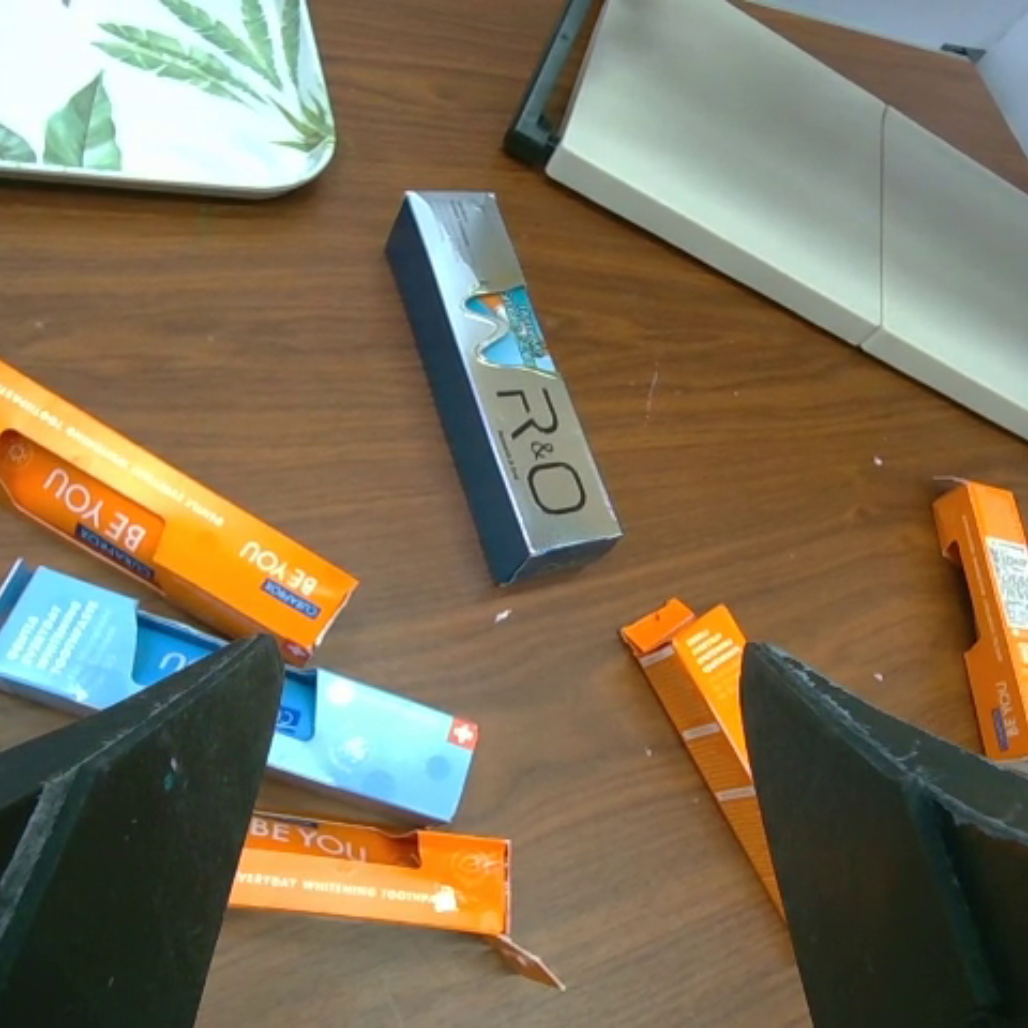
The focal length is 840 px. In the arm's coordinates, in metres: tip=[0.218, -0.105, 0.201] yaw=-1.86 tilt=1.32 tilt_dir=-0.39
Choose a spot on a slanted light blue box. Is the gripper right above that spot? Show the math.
Slanted light blue box: at (71, 643)
Going straight down, the gripper lands at: (340, 789)
Offset right in the picture: about -0.091 m
Offset up in the picture: about 0.039 m
Picture right, in the arm's axes = (cos(yaw), sin(yaw)) = (cos(-1.86), sin(-1.86)) = (-0.285, -0.958)
Picture up, in the arm's axes = (-sin(yaw), cos(yaw)) = (0.958, -0.285)
Move = offset right * picture right + offset up * picture up = -0.091 * (-0.285, -0.958) + 0.039 * (0.958, -0.285) = (0.063, 0.076) m
Target = tip + move = (0.218, -0.105) + (0.063, 0.076) = (0.281, -0.029) m
Distance to move = sqrt(0.063^2 + 0.076^2) = 0.099 m
Lined up (within 0.02 m)? 0.099 >= 0.02, so no
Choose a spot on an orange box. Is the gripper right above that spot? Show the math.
Orange box: at (1026, 718)
Going straight down, the gripper lands at: (340, 789)
Offset right in the picture: about 0.347 m
Offset up in the picture: about 0.055 m
Picture right, in the arm's axes = (cos(yaw), sin(yaw)) = (cos(-1.86), sin(-1.86)) = (-0.285, -0.958)
Picture up, in the arm's axes = (-sin(yaw), cos(yaw)) = (0.958, -0.285)
Move = offset right * picture right + offset up * picture up = 0.347 * (-0.285, -0.958) + 0.055 * (0.958, -0.285) = (-0.046, -0.348) m
Target = tip + move = (0.218, -0.105) + (-0.046, -0.348) = (0.172, -0.453) m
Distance to move = sqrt((-0.046)^2 + (-0.348)^2) = 0.351 m
Lined up (within 0.02 m)? 0.351 >= 0.02, so no
